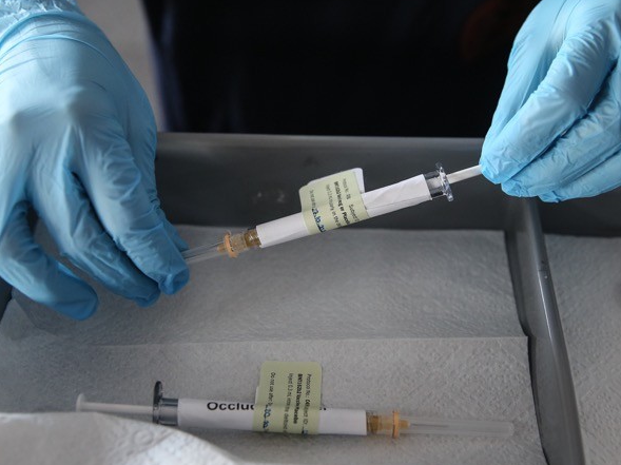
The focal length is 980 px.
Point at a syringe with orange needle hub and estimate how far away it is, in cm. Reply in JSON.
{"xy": [335, 210], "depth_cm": 38.5}
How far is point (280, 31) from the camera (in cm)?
51.1
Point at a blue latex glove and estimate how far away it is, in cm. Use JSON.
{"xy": [600, 93], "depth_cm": 38.3}
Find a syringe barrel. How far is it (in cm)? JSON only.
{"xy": [246, 418], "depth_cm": 36.6}
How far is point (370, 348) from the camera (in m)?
0.39
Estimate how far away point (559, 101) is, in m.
0.36
